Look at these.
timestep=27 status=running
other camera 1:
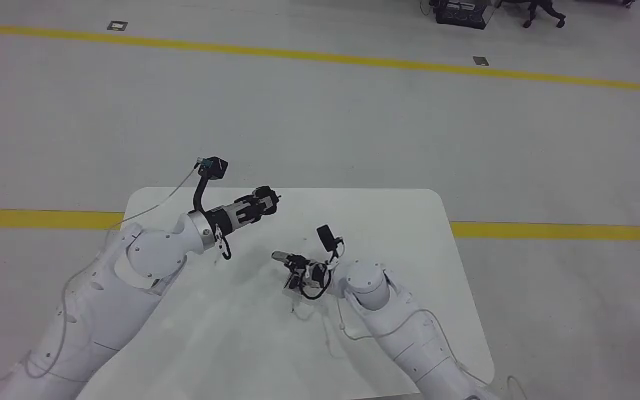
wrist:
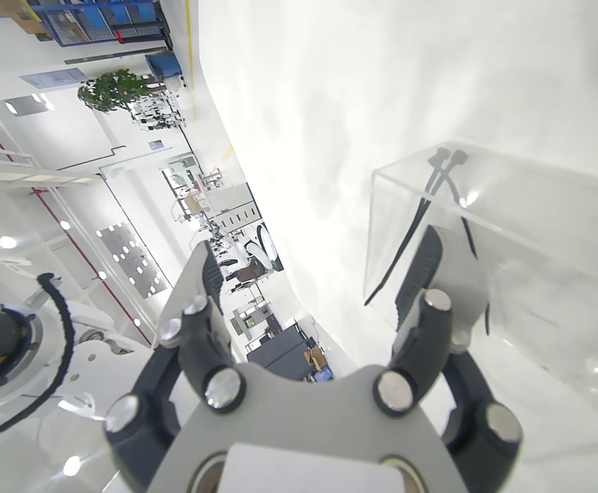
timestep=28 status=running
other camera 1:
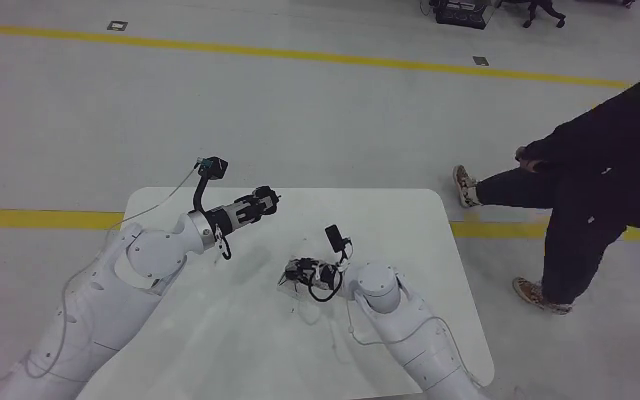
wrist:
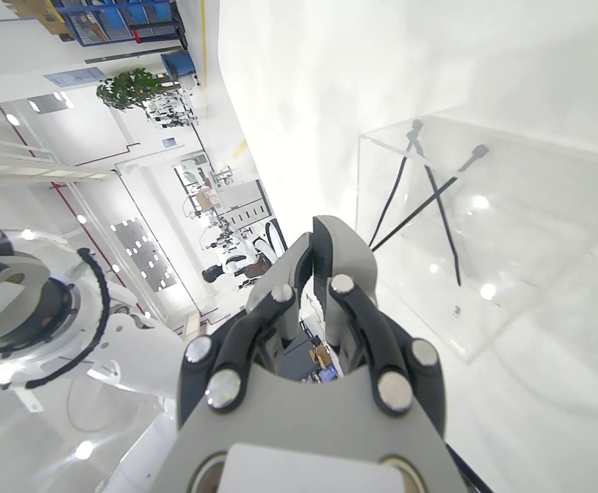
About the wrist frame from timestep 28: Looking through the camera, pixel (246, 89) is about 0.4 m away.
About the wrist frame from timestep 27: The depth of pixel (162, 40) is 4.0 m.
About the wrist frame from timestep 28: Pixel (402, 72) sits 0.1 m from the camera.
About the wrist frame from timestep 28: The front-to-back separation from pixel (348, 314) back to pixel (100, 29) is 3.5 m.
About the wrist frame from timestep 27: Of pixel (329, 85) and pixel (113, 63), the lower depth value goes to pixel (329, 85).
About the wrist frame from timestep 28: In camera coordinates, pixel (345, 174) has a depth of 0.2 m.
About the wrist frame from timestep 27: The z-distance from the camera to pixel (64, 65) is 3.8 m.
